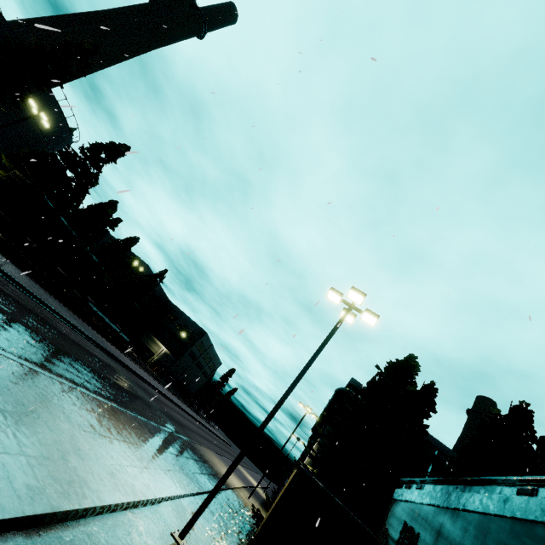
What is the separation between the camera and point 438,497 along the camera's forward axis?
1.99 m

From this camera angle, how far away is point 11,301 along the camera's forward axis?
13977 millimetres

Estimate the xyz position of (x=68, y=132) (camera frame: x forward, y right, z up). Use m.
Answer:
(35.00, -26.20, 17.99)

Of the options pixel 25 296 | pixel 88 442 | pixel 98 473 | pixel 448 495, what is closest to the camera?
pixel 448 495

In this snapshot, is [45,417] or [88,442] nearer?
[45,417]

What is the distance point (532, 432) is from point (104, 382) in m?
23.7

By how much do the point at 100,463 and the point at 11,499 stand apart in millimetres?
3603

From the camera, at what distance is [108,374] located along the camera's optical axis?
1952 centimetres

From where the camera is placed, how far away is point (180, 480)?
1201 centimetres

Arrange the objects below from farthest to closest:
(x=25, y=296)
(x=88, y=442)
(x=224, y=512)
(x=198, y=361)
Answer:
(x=198, y=361)
(x=25, y=296)
(x=224, y=512)
(x=88, y=442)

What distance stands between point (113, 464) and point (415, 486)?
8.66m

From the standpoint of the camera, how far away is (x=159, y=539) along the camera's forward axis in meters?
7.02

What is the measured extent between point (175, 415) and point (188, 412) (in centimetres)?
1965

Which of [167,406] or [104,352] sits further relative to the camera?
[167,406]

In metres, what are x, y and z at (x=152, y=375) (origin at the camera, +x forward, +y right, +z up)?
(47.41, -20.96, -17.85)

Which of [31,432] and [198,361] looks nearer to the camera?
[31,432]

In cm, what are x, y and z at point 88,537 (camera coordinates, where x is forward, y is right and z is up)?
(502, -340, -489)

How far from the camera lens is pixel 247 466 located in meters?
76.4

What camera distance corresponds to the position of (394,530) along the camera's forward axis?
2.32 meters

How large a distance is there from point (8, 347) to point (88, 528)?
23.0 ft

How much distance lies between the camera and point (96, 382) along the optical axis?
14.9 m

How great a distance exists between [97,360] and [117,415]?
10.3 metres

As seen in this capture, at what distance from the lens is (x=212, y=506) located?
13.6 metres
